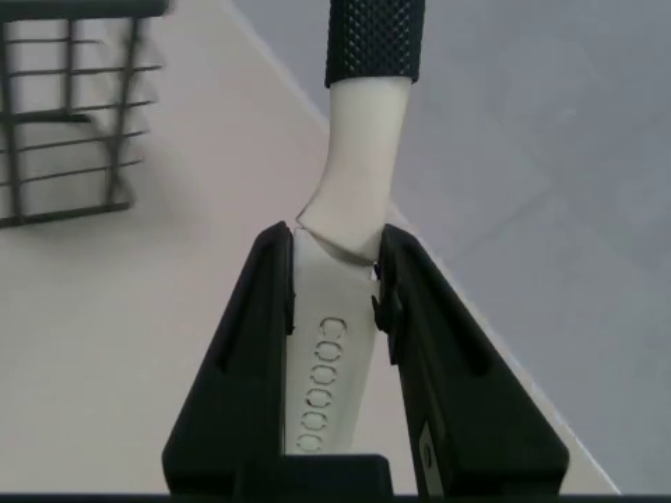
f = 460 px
* **closest to lens, the spot at x=323, y=207 or the spot at x=234, y=56:** the spot at x=323, y=207
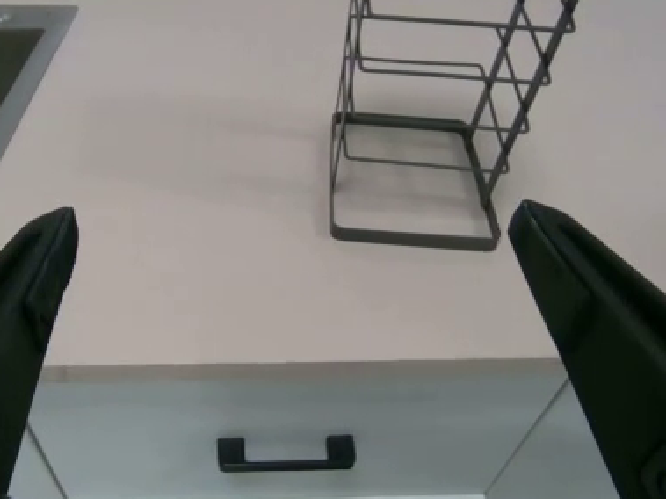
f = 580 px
* **closest to lens, the spot at x=459, y=234 or the spot at x=144, y=6:** the spot at x=459, y=234
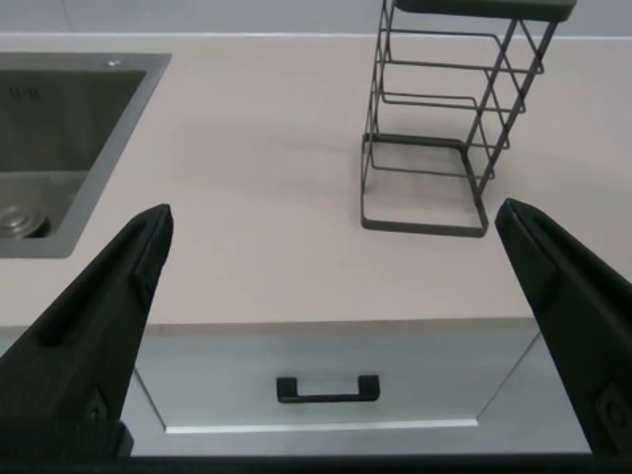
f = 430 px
* **closest to lens, the spot at x=9, y=381 or the spot at x=98, y=241:** the spot at x=9, y=381
